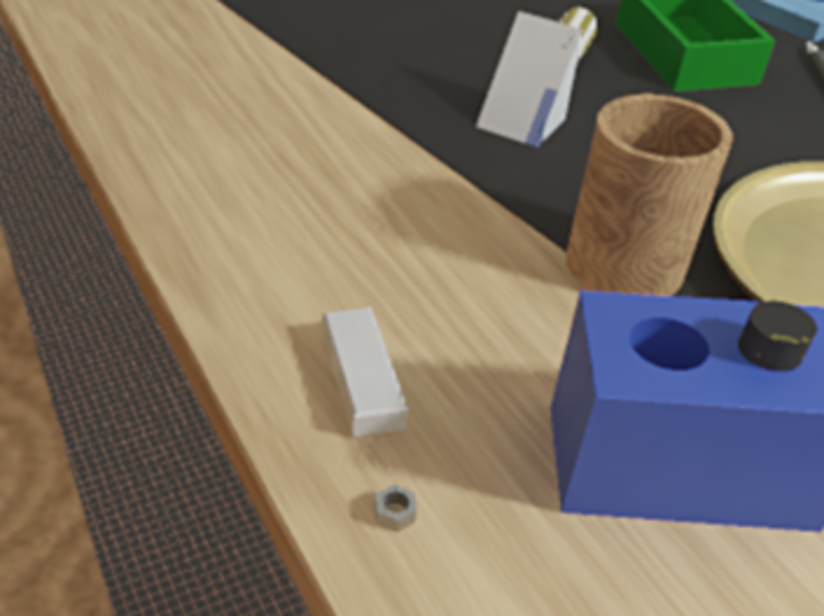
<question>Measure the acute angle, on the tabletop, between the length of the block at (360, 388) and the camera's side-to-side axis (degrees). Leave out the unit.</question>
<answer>75</answer>
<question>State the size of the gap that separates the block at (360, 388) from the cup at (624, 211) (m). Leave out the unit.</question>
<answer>0.116</answer>
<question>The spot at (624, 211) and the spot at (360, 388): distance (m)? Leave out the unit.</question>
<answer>0.155</answer>
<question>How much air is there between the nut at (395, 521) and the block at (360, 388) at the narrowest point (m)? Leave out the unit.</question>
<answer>0.034</answer>
